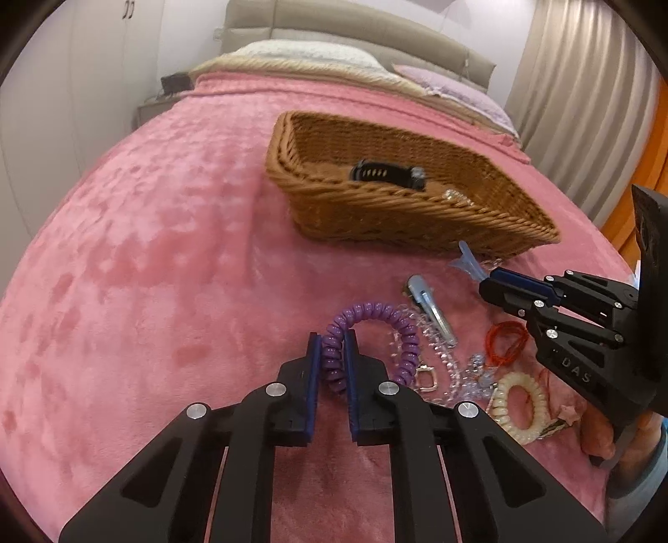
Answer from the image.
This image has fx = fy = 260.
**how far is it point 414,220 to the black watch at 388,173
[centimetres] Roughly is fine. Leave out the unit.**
7

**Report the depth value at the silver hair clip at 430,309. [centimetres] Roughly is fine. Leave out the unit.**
16

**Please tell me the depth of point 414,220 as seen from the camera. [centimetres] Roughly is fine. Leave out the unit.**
17

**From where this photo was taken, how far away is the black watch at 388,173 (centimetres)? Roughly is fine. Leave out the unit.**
22

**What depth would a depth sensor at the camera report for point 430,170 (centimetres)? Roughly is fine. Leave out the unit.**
30

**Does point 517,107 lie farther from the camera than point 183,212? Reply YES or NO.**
YES

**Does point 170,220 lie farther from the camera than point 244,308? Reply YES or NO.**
YES

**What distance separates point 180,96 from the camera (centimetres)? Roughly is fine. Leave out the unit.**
55

